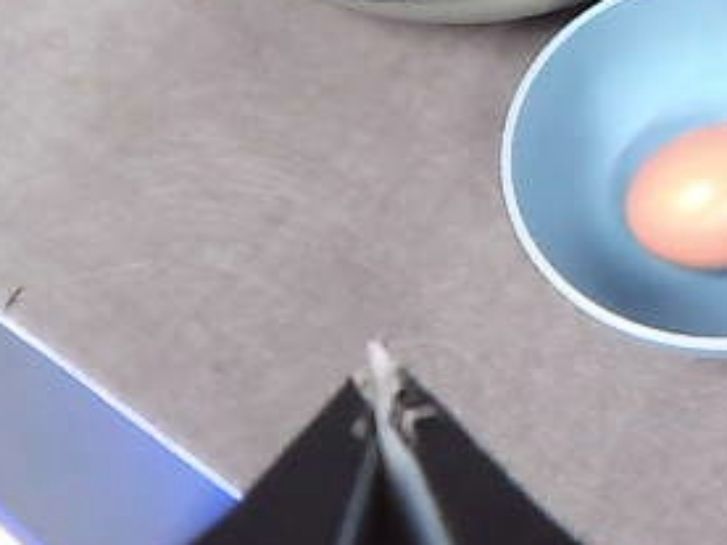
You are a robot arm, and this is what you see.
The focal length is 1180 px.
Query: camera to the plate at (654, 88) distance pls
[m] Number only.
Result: 0.374
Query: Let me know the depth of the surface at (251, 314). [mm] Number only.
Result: 416
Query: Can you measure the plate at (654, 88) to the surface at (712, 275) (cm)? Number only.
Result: 6.2
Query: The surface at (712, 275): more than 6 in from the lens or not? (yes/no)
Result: yes
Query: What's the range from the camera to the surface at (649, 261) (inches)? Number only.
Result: 14.5
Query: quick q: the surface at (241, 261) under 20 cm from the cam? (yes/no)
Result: no
